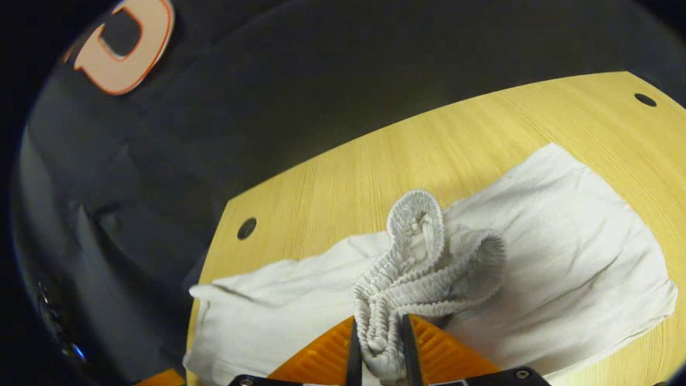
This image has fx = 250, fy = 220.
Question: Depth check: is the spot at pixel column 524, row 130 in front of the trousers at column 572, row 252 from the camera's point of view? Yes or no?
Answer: no

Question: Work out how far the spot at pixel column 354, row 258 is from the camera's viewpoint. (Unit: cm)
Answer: 26.1 centimetres

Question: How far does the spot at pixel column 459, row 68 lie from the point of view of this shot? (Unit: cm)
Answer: 35.1 centimetres

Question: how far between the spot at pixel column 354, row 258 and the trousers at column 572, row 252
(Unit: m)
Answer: 0.215 metres

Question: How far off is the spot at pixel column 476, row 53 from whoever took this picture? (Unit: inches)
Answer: 12.4 inches

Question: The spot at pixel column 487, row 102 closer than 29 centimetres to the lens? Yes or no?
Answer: no

